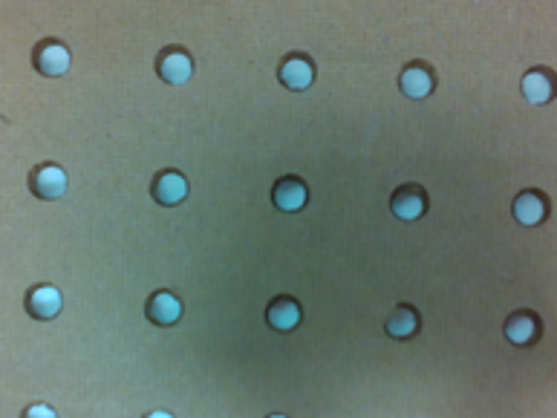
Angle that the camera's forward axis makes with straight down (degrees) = 4
